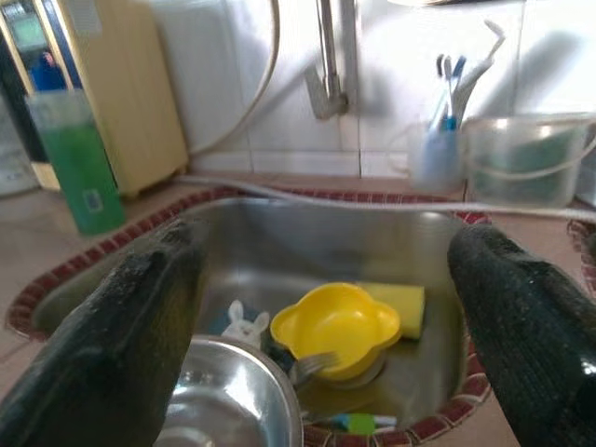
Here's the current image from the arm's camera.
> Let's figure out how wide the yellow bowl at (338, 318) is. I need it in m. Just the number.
0.109
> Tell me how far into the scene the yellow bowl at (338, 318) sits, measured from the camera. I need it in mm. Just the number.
447
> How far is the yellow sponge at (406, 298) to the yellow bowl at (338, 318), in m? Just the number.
0.103
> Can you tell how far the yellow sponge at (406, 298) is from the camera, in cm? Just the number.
48.7
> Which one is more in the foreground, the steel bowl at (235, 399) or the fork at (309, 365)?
steel bowl
